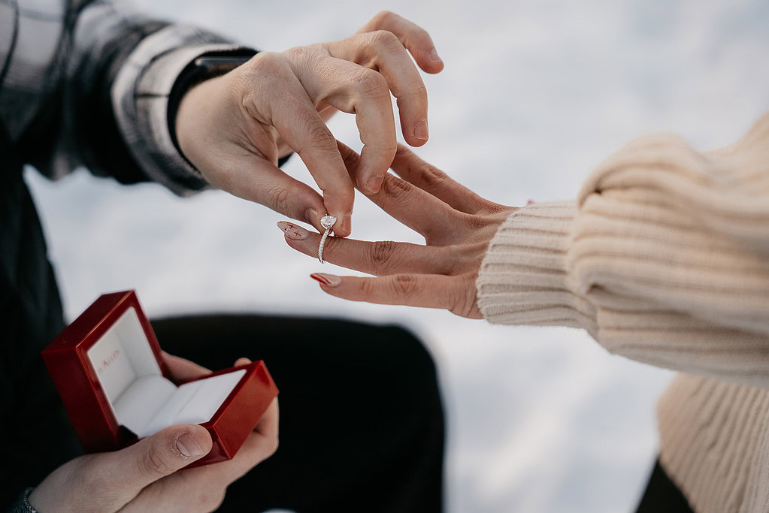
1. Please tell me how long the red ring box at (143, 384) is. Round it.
0.11 m
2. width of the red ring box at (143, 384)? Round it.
0.06 m
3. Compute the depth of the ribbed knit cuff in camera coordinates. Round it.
0.41 m
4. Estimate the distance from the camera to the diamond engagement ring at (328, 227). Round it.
0.44 m
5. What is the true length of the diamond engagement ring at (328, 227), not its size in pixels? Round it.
0.02 m
